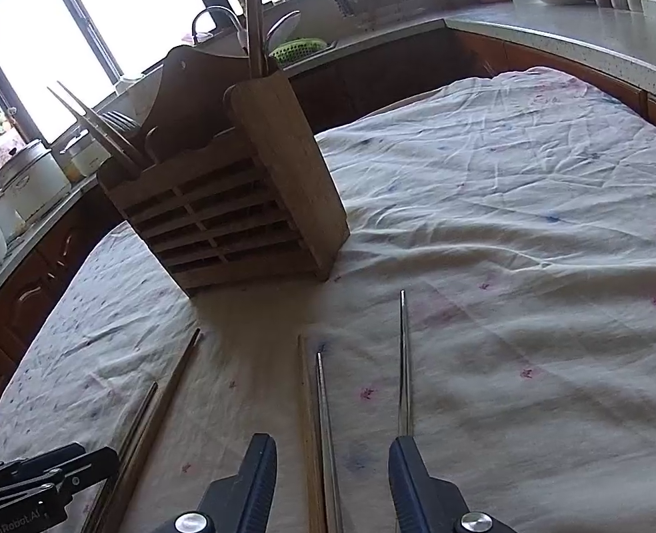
Depth to the wooden chopstick near (x=314, y=483), please. In millimeters, please. Format: JSON
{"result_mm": 148}
Which lies at the greater depth: pixel (x=455, y=254) or the steel chopstick near (x=327, y=450)? Format: JSON
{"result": "pixel (x=455, y=254)"}
Compute the depth of pixel (x=411, y=341) in camera coordinates. In millimeters, please. Format: JSON
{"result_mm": 191}
Measure how far pixel (x=487, y=36) and pixel (x=516, y=272) are from each other. In millimeters, please. Format: JSON
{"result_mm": 737}
What depth does the camera see pixel (x=487, y=36) at? In millimeters, please. Format: JSON
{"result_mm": 703}
What depth would a depth sensor at the camera report for pixel (x=83, y=323)? In millimeters, please. Format: JSON
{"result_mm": 394}
